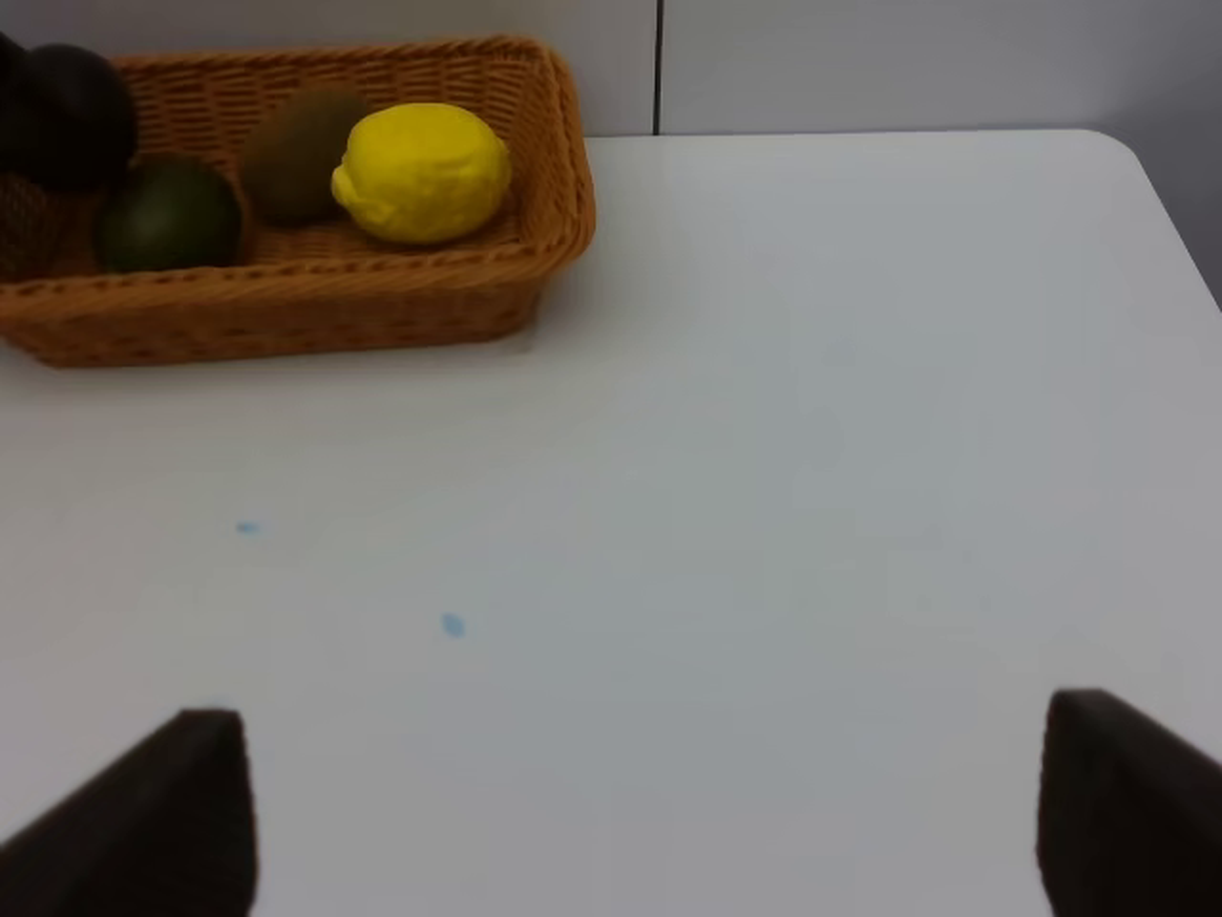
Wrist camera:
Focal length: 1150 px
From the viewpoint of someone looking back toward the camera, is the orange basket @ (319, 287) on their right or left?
Right.

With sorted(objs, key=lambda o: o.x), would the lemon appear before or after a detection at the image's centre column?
Before.

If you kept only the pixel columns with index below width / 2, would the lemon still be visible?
Yes.

